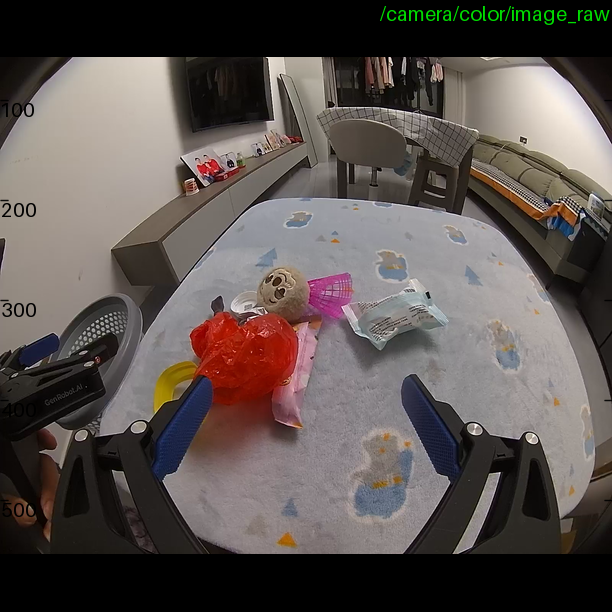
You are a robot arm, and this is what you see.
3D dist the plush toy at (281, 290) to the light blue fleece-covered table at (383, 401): 159 millimetres
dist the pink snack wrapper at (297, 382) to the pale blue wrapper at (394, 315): 122 millimetres
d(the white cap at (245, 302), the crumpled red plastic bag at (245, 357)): 172 millimetres
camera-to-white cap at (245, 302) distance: 312 millimetres
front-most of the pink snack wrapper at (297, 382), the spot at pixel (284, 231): The pink snack wrapper at (297, 382)
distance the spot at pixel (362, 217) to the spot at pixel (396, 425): 427 millimetres
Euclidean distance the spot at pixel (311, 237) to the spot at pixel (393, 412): 335 millimetres
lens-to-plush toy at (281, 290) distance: 260 millimetres
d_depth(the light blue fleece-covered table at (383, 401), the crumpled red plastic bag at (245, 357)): 56 millimetres
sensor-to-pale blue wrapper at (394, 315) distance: 237 millimetres
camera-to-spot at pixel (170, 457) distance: 63 millimetres
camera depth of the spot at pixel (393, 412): 201 millimetres
